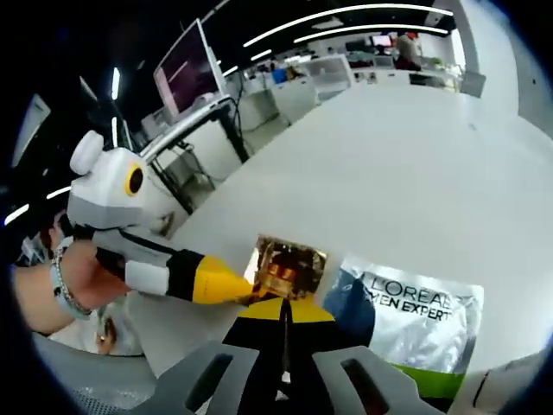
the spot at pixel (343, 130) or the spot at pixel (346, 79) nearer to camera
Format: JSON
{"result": "spot at pixel (343, 130)"}
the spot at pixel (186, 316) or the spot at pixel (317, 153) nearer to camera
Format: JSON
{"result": "spot at pixel (186, 316)"}
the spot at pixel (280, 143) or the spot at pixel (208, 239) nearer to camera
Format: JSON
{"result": "spot at pixel (208, 239)"}
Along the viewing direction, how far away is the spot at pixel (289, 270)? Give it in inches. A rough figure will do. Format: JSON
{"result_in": 5}
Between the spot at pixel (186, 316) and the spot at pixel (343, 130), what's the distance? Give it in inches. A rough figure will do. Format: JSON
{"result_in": 15}
